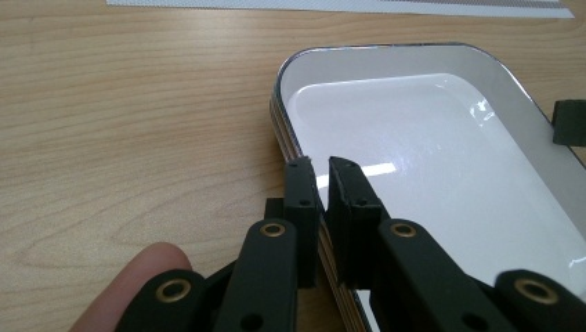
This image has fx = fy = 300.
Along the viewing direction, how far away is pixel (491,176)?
Roughly 16.6 centimeters.
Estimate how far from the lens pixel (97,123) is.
Pixel (97,123) sits about 12.9 centimeters away.
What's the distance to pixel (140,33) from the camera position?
Close to 15.7 centimeters.
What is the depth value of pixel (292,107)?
Looks like 14.8 centimeters.
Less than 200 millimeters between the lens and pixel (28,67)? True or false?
True.
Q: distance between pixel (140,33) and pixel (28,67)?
It comes to 5.2 centimeters.
